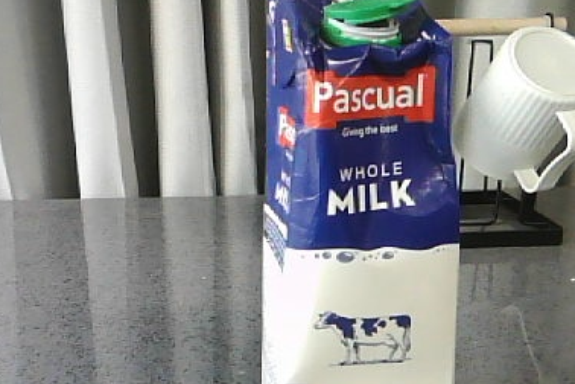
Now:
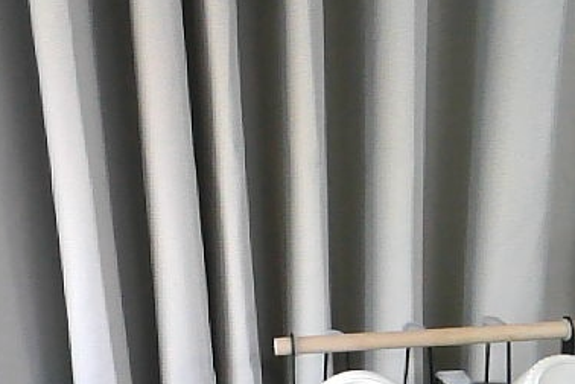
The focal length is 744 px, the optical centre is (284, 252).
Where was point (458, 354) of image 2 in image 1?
hidden
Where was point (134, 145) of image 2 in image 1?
out of view
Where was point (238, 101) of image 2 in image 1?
out of view
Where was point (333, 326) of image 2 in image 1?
hidden
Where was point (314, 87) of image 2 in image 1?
out of view
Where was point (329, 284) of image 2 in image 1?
hidden
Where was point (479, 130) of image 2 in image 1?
out of view
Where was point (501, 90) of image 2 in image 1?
out of view
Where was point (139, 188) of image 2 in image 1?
out of view
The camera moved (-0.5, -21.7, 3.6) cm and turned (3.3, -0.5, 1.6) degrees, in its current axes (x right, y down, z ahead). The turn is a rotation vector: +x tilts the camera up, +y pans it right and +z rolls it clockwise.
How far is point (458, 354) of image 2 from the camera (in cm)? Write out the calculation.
Same point in image 1: hidden, so can't triangulate
Depth ≈ 65.0 cm
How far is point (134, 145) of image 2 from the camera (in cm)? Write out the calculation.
Same point in image 1: out of view, so can't triangulate
Depth ≈ 67.9 cm
